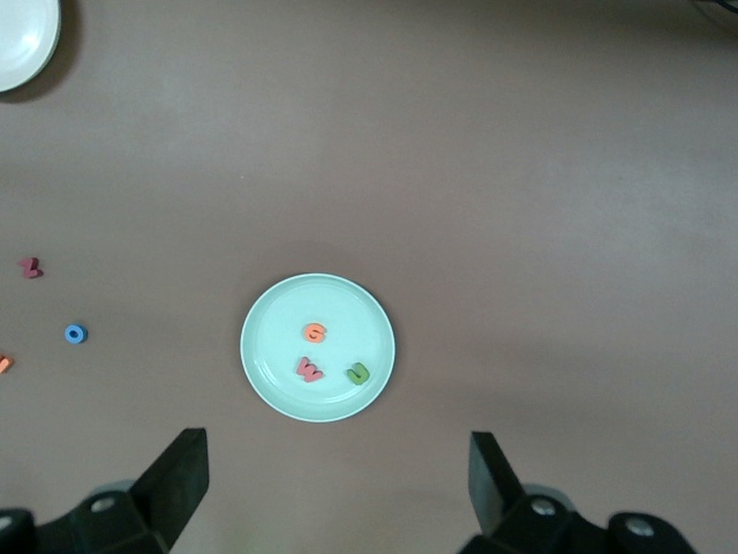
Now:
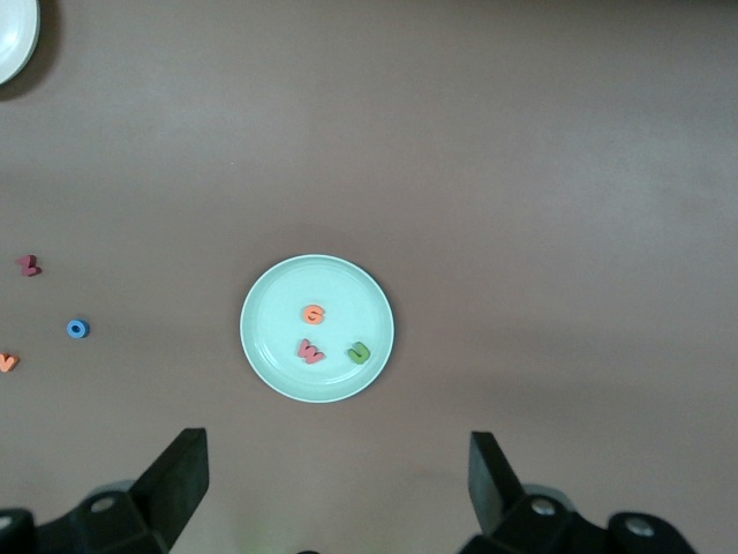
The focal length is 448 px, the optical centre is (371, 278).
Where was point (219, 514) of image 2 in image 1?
[207, 528]
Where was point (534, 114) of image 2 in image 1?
[546, 147]
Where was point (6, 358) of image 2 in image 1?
[1, 359]
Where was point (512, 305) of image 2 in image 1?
[514, 334]
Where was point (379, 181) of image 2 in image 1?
[389, 204]
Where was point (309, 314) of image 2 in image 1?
[310, 332]
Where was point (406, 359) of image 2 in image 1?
[405, 382]
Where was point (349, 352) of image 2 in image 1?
[349, 372]
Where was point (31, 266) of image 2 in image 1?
[33, 268]
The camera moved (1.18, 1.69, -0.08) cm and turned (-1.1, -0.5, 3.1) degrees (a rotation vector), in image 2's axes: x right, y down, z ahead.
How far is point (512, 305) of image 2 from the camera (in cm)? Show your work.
Match in image 1: (514, 334)
Lens distortion: small
Corrected for the turn = (514, 334) rotated by (1.1, 0.5, -3.1) degrees = (521, 318)
Shift in y = 318 - 305 = 13 px
Pixels from centre = 318 - 278 = 40 px
Depth = (focal length * move down - pixels from centre * move ahead) / shift = (448 * 1.69 - 40 * (-0.08)) / 13 = (757.12 - (-3.2)) / 13 = 760.32 / 13 = 58.5 cm
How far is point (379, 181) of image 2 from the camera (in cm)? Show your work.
Match in image 1: (389, 204)
Lens distortion: small
Corrected for the turn = (389, 204) rotated by (1.1, 0.5, -3.1) degrees = (389, 194)
Shift in y = 194 - 181 = 13 px
Pixels from centre = 194 - 278 = -84 px
Depth = (focal length * move down - pixels from centre * move ahead) / shift = (448 * 1.69 - (-84) * (-0.08)) / 13 = (757.12 - 6.72) / 13 = 750.4 / 13 = 57.7 cm
